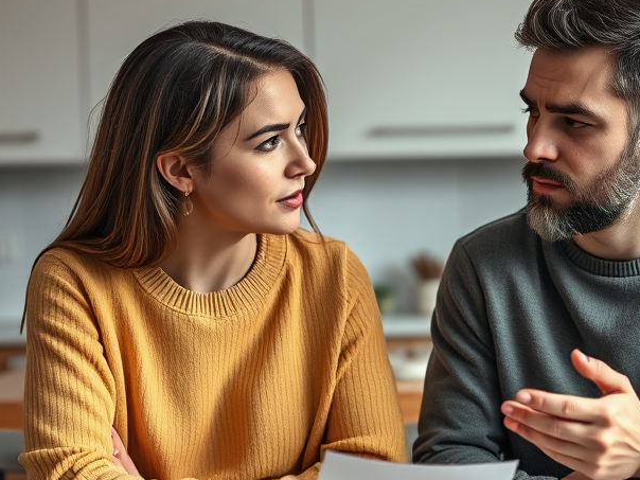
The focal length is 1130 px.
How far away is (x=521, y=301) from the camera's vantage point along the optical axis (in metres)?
1.64

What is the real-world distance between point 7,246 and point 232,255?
279cm

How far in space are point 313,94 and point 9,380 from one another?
1.46m

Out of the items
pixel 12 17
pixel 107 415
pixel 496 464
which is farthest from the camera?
pixel 12 17

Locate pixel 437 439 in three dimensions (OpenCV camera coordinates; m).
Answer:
(0.16, 0.28, 1.55)

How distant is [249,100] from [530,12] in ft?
1.42

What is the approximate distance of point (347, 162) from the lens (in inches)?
166

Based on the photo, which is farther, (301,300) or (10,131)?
(10,131)

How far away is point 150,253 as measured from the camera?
1608 mm

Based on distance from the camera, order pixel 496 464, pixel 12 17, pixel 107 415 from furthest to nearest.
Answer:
1. pixel 12 17
2. pixel 107 415
3. pixel 496 464

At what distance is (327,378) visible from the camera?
159 cm

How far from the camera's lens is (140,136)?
1622 millimetres

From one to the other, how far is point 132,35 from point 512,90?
1.29 meters

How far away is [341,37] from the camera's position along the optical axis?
12.6 ft

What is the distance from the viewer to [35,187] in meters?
4.28

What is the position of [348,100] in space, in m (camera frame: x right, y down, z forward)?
(0.10, -0.47, 3.83)

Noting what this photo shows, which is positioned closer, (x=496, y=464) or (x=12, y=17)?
(x=496, y=464)

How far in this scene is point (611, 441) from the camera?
1.17 metres

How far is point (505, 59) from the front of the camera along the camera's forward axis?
12.4 ft

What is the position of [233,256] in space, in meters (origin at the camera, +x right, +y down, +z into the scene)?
(-0.13, 0.03, 1.68)

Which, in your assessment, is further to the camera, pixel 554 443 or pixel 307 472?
pixel 307 472

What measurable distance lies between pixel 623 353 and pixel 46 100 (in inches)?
108

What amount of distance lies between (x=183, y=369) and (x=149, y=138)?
328 millimetres
